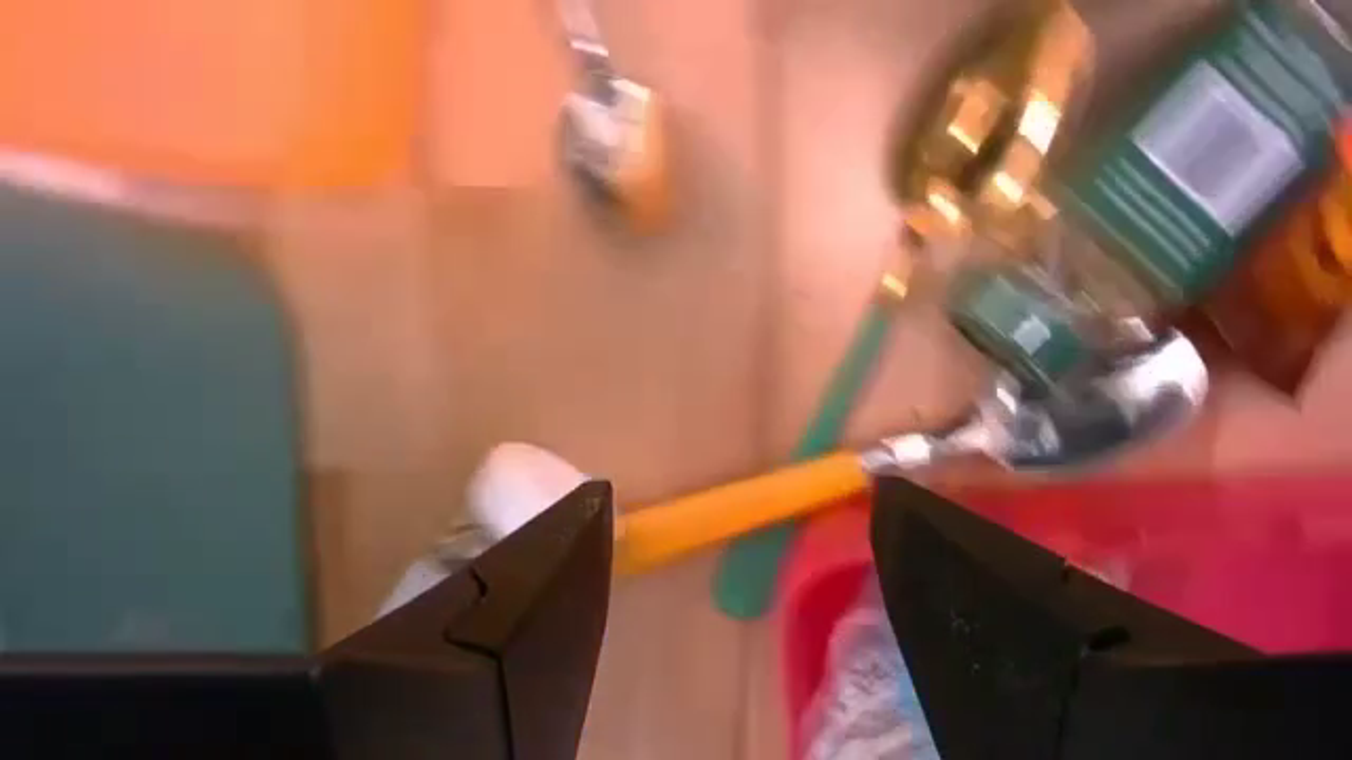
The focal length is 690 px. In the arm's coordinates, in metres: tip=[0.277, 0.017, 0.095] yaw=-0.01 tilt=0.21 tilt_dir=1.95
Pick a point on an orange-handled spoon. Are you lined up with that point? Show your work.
Orange-handled spoon: pixel (738, 507)
Spot straight below the gripper: (743, 390)
Error right in the image ≈ -0.001 m
Error up in the image ≈ -0.036 m
Image right, in the arm's axes = (cos(yaw), sin(yaw)) = (cos(-0.01), sin(-0.01)) = (1.000, -0.010)
Image up, in the arm's axes = (-sin(yaw), cos(yaw)) = (0.010, 1.000)
Move = error right × image right + error up × image up = -0.001 × (1.000, -0.010) + (-0.036) × (0.010, 1.000) = (-0.001, -0.036) m
Goal = tip + move = (0.277, 0.017) + (-0.001, -0.036) = (0.276, -0.019) m
Distance to move = √((-0.001)² + (-0.036)²) = 0.036 m
Lined up (within 0.02 m)? 0.036 ≥ 0.02, so no
